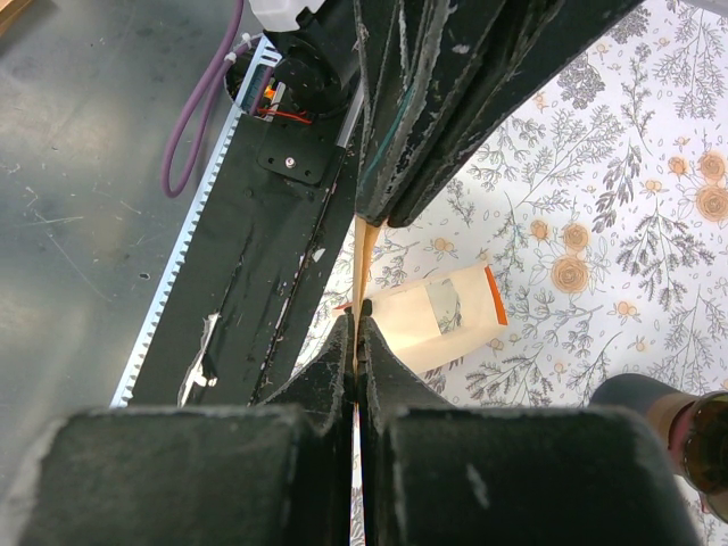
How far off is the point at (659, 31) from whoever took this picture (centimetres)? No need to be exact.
The point at (659, 31) sits about 50 centimetres away.
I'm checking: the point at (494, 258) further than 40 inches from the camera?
No.
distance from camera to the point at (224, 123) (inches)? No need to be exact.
It's about 18 inches away.
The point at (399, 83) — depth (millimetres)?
Roughly 102 millimetres from the viewpoint.
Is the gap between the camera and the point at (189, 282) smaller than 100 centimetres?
Yes.
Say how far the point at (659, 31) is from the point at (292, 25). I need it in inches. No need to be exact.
I get 17 inches.
